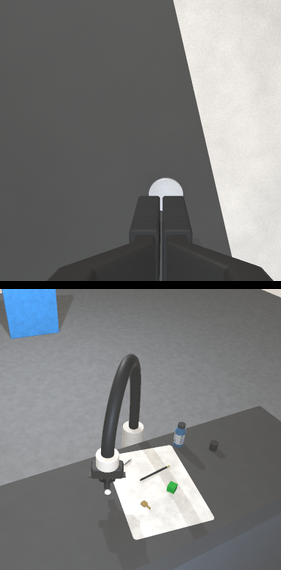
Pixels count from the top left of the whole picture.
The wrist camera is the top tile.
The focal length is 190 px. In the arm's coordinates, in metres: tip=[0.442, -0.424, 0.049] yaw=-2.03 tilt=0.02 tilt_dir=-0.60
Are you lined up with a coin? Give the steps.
Coin: pixel (165, 188)
Spot straight below the gripper: (161, 192)
Gap right in the picture ≈ 0.002 m
Gap up in the picture ≈ 0.003 m
Picture right, in the arm's axes = (cos(yaw), sin(yaw)) = (cos(-2.03), sin(-2.03)) = (-0.443, -0.896)
Picture up, in the arm's axes = (-sin(yaw), cos(yaw)) = (0.896, -0.443)
Move = gap right × picture right + gap up × picture up = 0.002 × (-0.443, -0.896) + 0.003 × (0.896, -0.443) = (0.002, -0.003) m
New position = tip + move = (0.442, -0.424) + (0.002, -0.003) = (0.444, -0.427) m
Length of the move = √(0.002² + (-0.003)²) = 0.004 m
Lined up (within 0.02 m)? 0.004 < 0.02, so yes
